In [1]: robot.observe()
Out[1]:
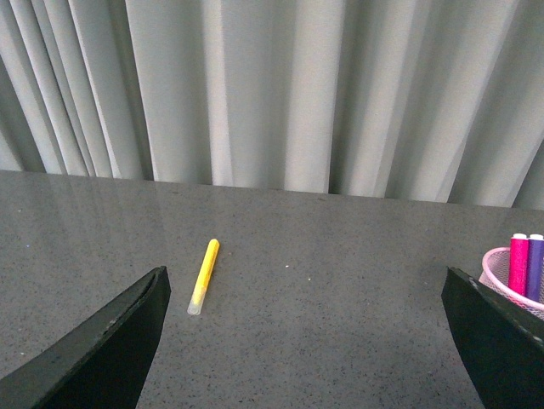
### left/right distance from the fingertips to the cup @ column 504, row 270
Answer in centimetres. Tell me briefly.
Close to 26.3 centimetres to the right.

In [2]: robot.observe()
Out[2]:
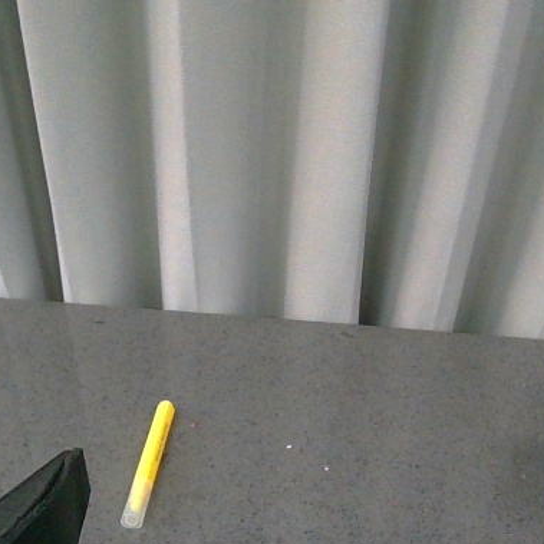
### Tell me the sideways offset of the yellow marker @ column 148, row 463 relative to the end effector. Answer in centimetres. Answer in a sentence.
It's 9.6 centimetres to the left.

